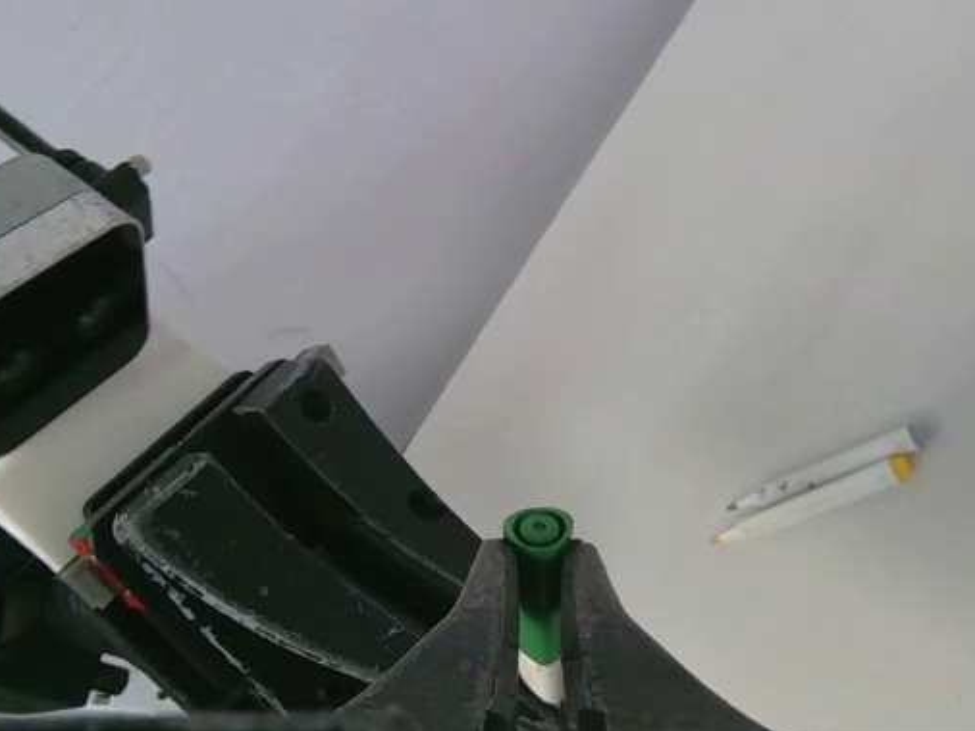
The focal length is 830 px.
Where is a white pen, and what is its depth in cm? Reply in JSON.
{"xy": [889, 444], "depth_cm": 40.7}
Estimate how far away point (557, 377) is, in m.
0.62
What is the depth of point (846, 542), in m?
0.41
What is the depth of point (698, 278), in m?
0.56
